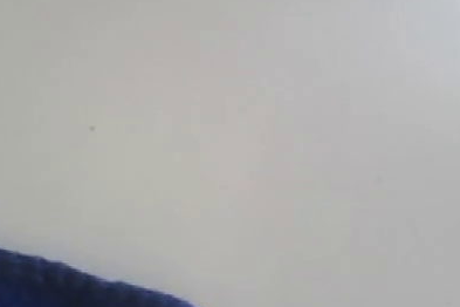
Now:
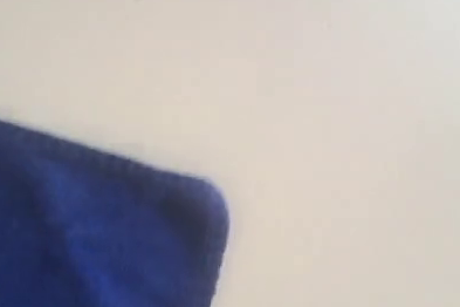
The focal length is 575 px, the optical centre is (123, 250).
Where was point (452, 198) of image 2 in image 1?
out of view
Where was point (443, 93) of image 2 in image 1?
out of view
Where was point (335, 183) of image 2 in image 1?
out of view
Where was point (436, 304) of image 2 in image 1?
out of view
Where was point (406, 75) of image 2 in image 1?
out of view
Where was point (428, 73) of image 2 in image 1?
out of view
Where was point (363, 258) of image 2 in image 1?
out of view
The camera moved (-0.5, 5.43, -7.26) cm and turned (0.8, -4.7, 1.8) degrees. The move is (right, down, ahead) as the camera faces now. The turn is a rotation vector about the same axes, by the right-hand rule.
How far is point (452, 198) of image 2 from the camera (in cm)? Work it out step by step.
In image 1: out of view, so can't triangulate
Depth by eye ≈ 20.0 cm
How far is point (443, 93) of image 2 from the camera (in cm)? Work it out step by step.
In image 1: out of view, so can't triangulate
Depth by eye ≈ 19.7 cm
